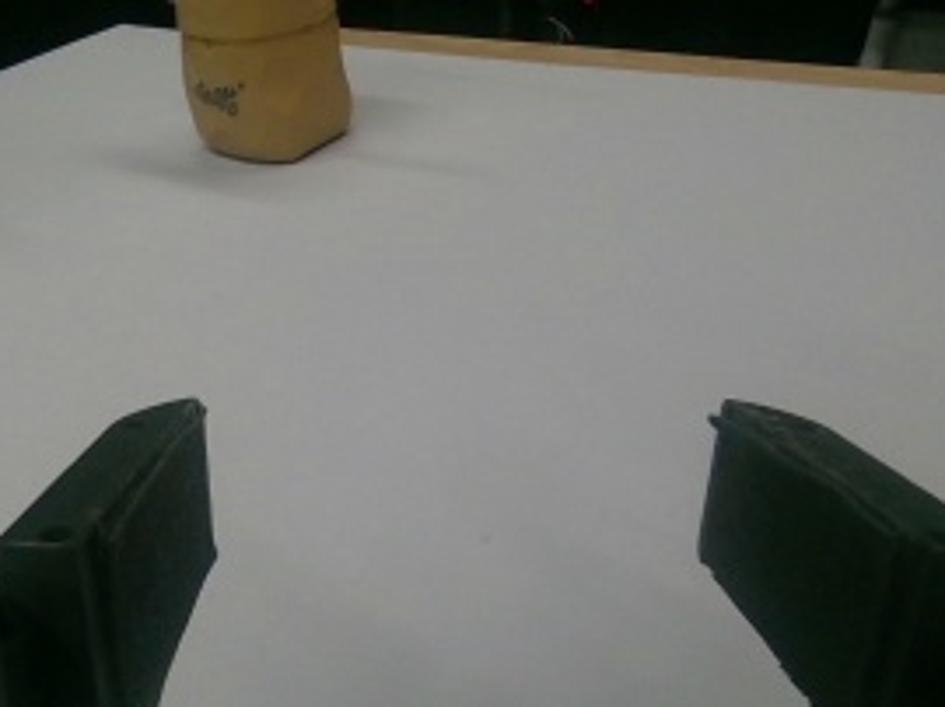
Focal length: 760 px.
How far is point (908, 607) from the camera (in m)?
0.070
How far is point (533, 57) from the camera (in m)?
0.509
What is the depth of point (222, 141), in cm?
38.2
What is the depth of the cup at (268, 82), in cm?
36.8
